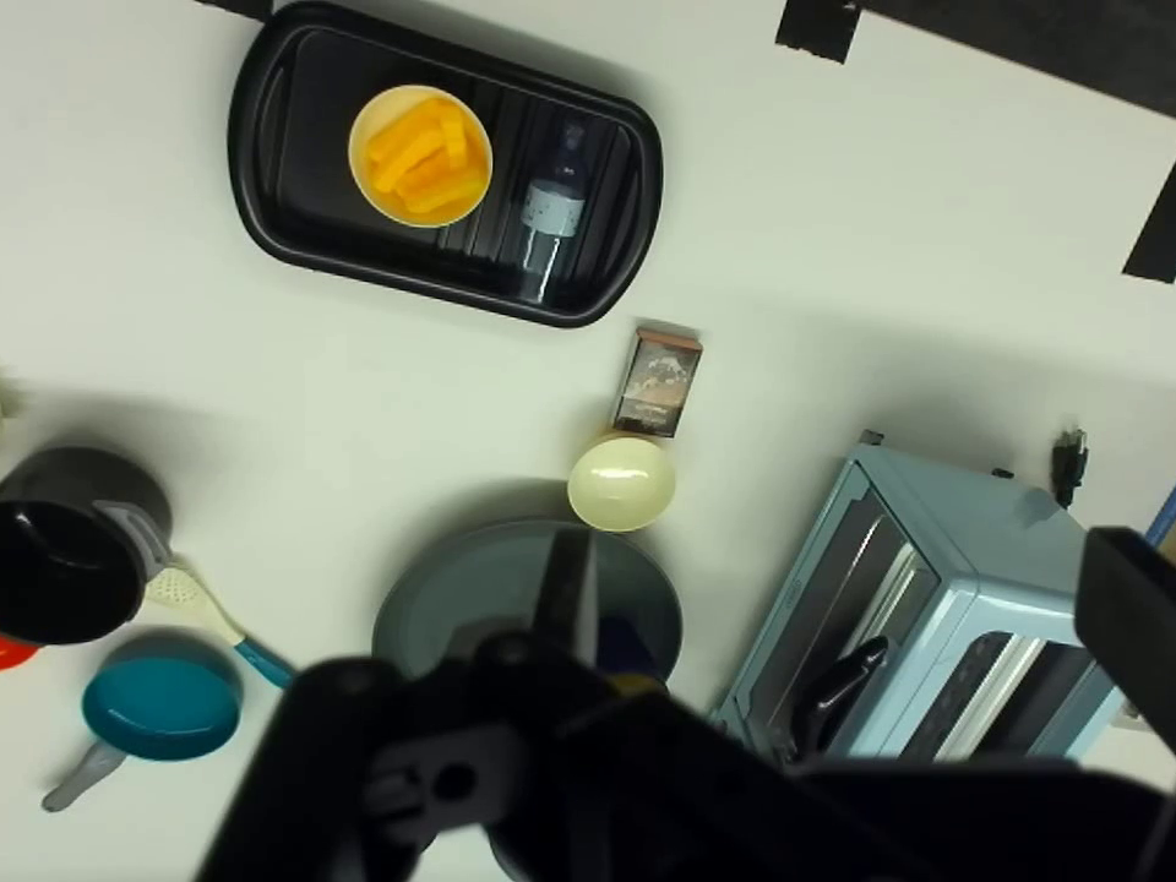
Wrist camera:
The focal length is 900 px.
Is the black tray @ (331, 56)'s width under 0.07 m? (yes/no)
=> no
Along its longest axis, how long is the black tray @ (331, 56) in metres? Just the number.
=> 0.255
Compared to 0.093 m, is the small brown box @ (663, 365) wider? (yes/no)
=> no
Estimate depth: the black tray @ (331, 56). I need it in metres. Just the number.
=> 0.525
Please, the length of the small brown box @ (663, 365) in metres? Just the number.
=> 0.080
